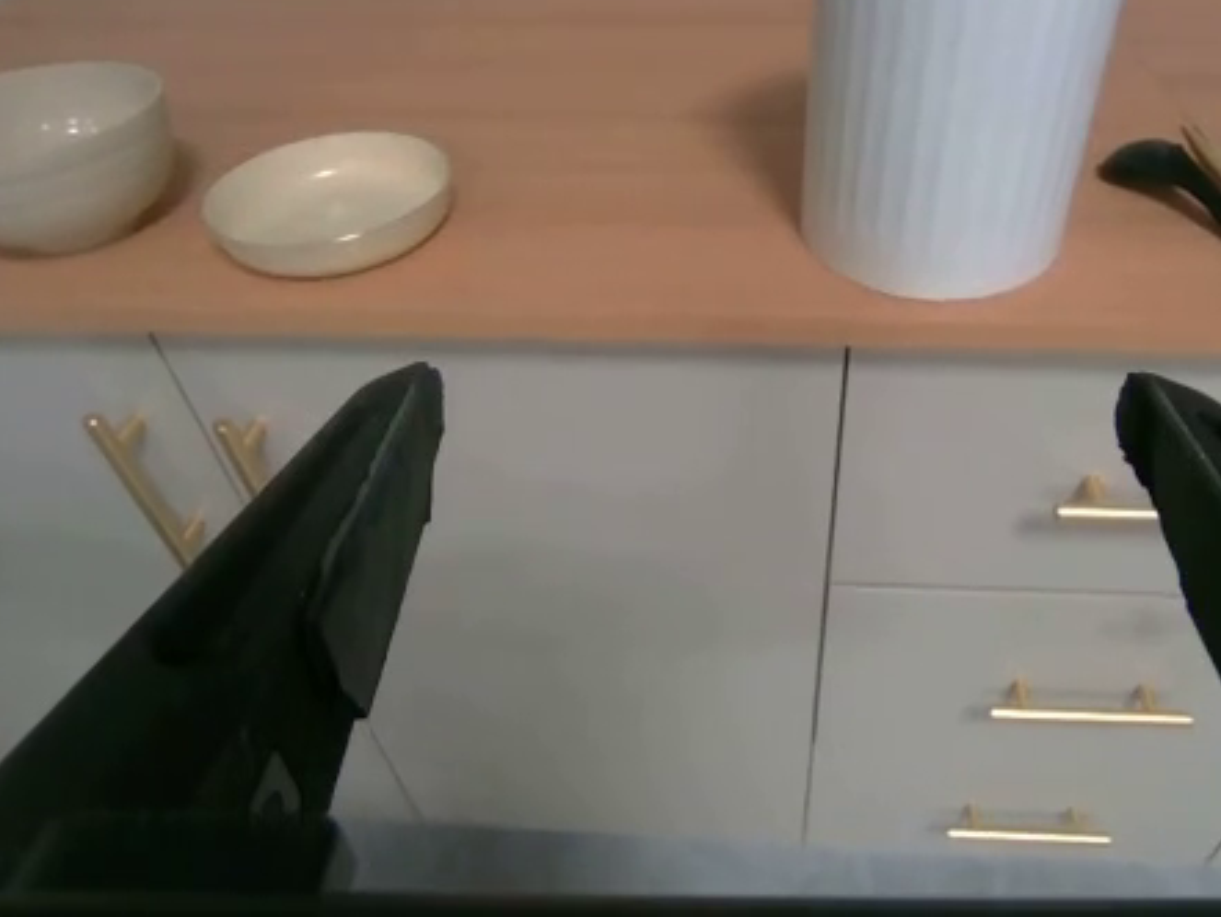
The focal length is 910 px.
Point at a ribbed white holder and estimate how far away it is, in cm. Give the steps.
Pixel: (959, 103)
Opposite edges: (807, 99), (1091, 115)
Span in pixels = √((1091 - 807)² + (115 - 99)²) = 284 px
Actual span ≈ 12.4 cm
Depth = focal length × actual span / span in pixels = 910 × 12.4 / 284 = 39.7 cm
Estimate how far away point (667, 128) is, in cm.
55.8
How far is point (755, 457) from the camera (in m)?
0.51
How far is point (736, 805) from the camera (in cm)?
83.8
